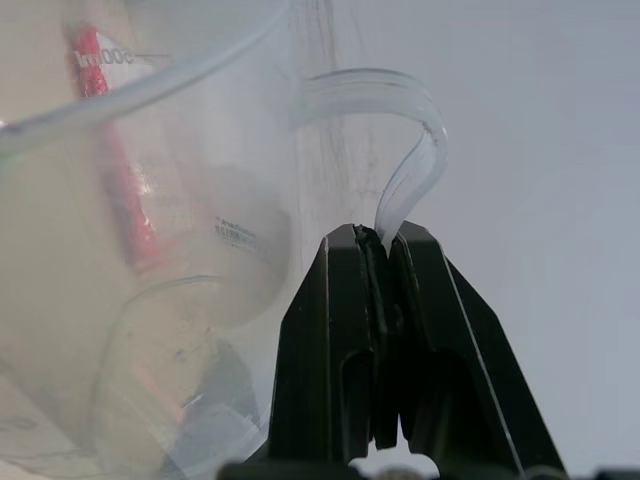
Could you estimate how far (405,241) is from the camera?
71 millimetres

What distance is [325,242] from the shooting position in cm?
7.5

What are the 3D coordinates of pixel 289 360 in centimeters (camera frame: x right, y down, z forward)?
(-0.4, 1.8, 5.6)

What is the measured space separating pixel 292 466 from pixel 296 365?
0.046 feet

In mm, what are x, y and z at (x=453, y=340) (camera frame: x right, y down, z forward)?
(19, 15, 56)

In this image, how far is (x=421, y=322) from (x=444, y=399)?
0.012 m

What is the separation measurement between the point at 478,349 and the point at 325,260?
0.093ft

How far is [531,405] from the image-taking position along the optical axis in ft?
0.177

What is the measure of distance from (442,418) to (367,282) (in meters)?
0.024

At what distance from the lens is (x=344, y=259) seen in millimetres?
70

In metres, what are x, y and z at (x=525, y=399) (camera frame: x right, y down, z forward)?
(0.029, 0.023, 0.054)

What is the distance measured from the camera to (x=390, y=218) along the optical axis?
0.254 feet

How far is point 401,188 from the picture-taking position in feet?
0.263

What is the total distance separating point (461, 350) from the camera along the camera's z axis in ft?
0.181

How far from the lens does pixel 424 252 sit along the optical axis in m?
0.069

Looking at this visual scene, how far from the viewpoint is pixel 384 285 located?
6.7cm
